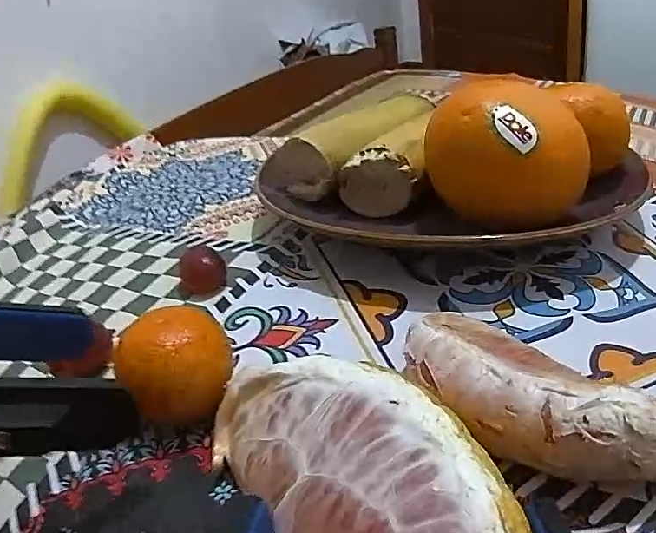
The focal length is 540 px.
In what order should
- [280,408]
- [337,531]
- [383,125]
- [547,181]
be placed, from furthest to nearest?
[383,125] > [547,181] > [280,408] > [337,531]

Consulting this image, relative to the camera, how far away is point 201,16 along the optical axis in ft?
5.230

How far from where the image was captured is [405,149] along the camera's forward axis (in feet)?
0.741

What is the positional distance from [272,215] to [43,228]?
0.519 feet

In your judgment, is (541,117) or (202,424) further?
(541,117)

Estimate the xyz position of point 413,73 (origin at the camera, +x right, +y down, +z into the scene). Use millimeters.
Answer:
(210, -519, 1351)

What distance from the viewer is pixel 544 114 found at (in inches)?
7.14

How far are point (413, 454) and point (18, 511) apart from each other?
124 mm

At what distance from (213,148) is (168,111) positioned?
1.282m

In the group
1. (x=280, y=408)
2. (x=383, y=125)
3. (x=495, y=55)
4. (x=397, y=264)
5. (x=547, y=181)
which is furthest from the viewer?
(x=495, y=55)

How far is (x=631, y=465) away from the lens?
10.1 cm

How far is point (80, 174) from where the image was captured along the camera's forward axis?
71.4 centimetres

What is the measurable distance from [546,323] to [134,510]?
0.143 meters

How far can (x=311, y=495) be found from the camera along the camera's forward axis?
108 millimetres

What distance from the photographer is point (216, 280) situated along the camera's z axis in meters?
0.220

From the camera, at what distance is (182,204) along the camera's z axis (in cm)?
32.3

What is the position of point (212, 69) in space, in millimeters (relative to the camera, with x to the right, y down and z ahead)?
(-392, -671, 1692)

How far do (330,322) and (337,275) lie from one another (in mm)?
31

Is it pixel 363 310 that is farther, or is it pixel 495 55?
pixel 495 55

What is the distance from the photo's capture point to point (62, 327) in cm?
16.0

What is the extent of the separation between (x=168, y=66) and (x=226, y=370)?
160.1 centimetres

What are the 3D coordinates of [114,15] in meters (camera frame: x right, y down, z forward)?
(-0.606, -0.732, 1.316)
